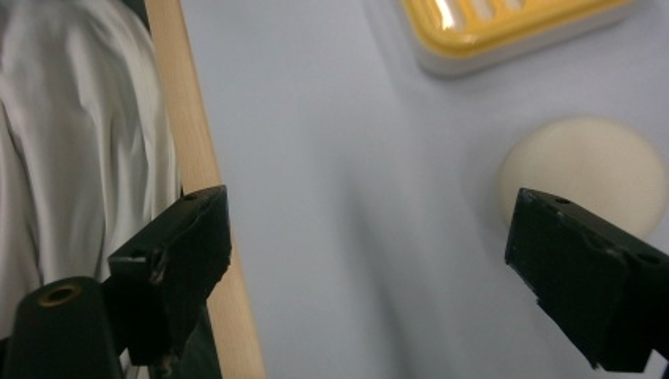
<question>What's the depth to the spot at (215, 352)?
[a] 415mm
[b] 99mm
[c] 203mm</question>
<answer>c</answer>
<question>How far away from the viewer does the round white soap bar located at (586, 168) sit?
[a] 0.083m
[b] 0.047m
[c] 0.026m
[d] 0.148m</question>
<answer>d</answer>
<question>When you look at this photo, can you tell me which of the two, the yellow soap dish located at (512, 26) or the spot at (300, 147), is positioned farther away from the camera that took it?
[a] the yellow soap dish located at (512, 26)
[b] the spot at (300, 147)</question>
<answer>b</answer>
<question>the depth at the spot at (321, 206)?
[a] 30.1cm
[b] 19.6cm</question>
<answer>b</answer>
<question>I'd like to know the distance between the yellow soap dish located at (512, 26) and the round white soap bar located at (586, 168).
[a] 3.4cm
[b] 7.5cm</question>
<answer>b</answer>
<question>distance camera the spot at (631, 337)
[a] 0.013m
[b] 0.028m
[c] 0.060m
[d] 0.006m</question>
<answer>c</answer>
